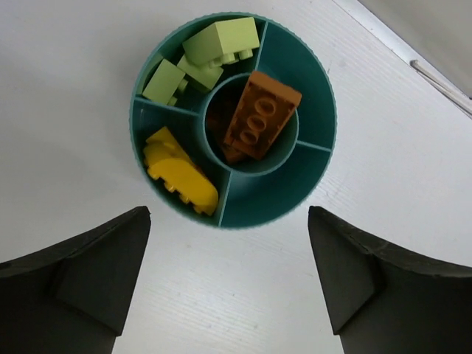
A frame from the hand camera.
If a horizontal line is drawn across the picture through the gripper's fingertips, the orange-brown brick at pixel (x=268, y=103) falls above it.
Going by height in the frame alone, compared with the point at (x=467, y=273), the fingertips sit higher.
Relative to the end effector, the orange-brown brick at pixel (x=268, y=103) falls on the right.
